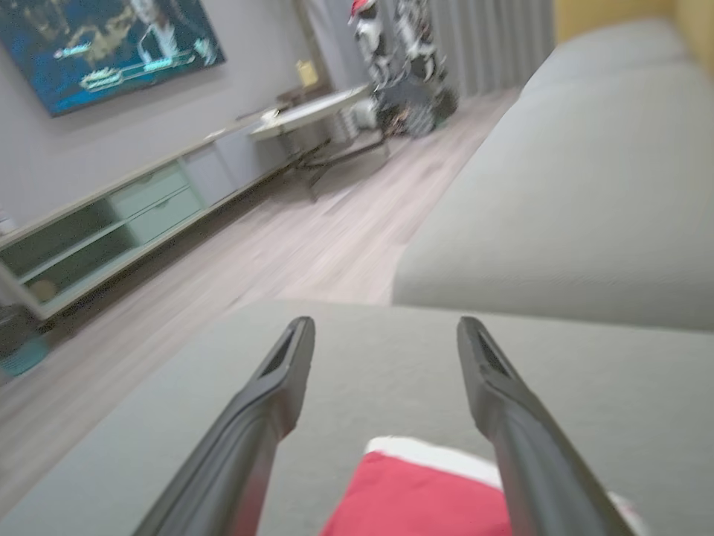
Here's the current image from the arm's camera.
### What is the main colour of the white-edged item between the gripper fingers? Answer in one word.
Red

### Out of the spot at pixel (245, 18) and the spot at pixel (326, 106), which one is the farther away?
The spot at pixel (245, 18) is the more distant one.

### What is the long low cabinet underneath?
The screen on the wall

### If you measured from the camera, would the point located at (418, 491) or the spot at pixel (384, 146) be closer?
The point located at (418, 491) is closer.

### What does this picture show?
A gripper is held over a sofa with a piece of fabric on it, in a living room with a screen on the wall and a long low cabinet.

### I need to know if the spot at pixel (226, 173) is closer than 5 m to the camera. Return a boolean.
true

